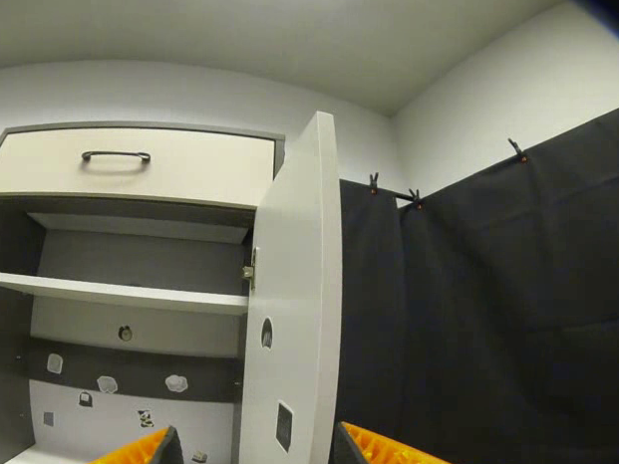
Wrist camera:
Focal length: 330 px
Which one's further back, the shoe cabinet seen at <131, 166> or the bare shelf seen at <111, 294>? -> the shoe cabinet
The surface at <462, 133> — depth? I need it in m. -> 1.96 metres
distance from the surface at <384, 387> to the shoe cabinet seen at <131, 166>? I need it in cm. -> 112 centimetres
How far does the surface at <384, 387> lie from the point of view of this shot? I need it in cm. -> 103 centimetres
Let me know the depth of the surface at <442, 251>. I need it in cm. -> 120 centimetres
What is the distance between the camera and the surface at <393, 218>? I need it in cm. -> 139 centimetres
